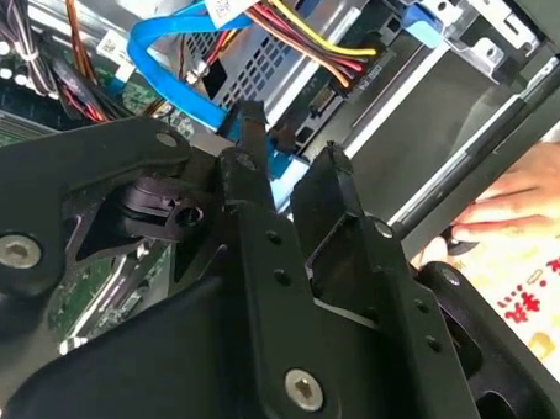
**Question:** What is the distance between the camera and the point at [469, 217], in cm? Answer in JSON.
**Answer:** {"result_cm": 47.0}

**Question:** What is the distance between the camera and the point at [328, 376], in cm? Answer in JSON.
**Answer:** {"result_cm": 6.8}

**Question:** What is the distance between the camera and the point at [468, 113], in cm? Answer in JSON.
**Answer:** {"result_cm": 22.5}

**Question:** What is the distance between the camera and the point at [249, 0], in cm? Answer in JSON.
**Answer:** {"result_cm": 16.7}

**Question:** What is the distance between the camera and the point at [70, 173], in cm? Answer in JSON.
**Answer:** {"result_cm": 8.3}

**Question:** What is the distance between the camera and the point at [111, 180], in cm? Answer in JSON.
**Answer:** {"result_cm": 8.9}

